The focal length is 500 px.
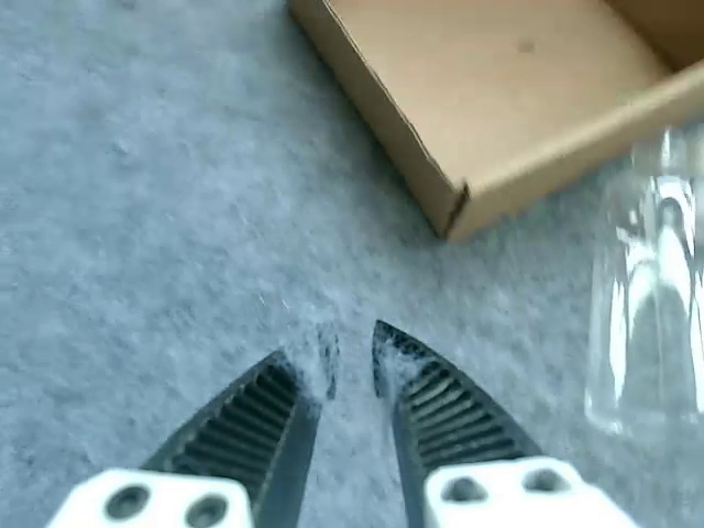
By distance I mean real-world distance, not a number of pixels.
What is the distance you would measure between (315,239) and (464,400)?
0.117 m

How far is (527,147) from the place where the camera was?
22.0 centimetres

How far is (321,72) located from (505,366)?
6.20 inches

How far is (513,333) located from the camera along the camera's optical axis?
192 millimetres

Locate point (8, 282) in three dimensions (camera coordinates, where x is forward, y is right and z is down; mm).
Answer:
(197, -136, 8)

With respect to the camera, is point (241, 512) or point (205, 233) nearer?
point (241, 512)

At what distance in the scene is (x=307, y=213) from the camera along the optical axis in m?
0.210

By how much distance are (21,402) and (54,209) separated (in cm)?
7.9

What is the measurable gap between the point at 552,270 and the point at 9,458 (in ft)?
0.699

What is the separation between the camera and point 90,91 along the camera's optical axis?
0.759 ft

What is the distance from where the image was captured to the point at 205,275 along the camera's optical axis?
0.652ft

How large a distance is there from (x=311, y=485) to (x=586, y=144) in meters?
0.154

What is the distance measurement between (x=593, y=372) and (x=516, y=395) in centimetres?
3.1

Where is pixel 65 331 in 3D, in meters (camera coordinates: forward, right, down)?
(0.189, -0.109, 0.026)

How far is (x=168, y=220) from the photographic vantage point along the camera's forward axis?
20.7cm

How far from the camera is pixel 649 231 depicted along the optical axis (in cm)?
20.9

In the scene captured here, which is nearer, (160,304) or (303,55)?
(160,304)

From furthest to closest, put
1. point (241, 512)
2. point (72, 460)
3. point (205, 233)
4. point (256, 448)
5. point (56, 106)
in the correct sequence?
point (56, 106) → point (205, 233) → point (72, 460) → point (256, 448) → point (241, 512)

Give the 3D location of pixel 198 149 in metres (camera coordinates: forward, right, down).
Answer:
(0.221, -0.068, -0.050)

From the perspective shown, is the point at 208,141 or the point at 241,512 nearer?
the point at 241,512

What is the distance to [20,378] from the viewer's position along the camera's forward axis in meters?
0.182

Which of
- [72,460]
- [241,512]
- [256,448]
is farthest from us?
[72,460]

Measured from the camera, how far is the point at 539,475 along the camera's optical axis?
7.8 centimetres
